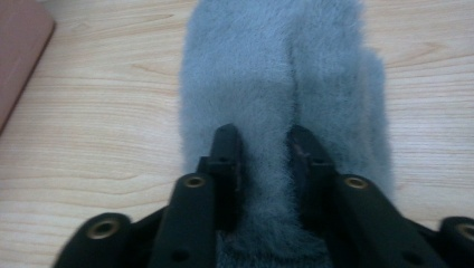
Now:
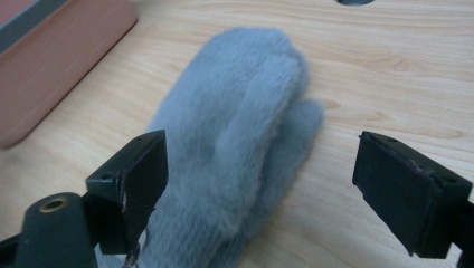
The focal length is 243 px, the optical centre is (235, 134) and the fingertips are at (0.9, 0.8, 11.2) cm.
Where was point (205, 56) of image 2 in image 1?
[212, 29]
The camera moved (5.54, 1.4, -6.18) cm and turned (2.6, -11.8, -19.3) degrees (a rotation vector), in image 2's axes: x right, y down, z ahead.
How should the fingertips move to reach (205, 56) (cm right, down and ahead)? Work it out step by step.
Same point in image 1: (212, 29)
Lens distortion: small
With the camera's turn undone = (212, 29) rotated by (-2.6, 11.8, 19.3) degrees = (295, 47)
Disparity in x = 295 - 205 = 90 px
Pixels from centre = 295 - 235 = 60 px
Depth = (focal length · move right - pixels from centre · move ahead) / disparity = (243 · 5.54 - 60 · (-6.18)) / 90 = (1346.22 - (-370.8)) / 90 = 1717.02 / 90 = 19.1 cm
Right of the camera = (x - centre x) · depth / focal length = (205 - 235) · 19.1 / 243 = -2.4 cm
Down from the camera = (y - centre y) · depth / focal length = (56 - 134) · 19.1 / 243 = -6.1 cm
From the fingertips = (right, down, depth) - fingertips = (-2.4, -6.1, 19.1) - (0.9, 0.8, 11.2) = (-3.3, -6.9, 7.9) cm
Between the fingers? no
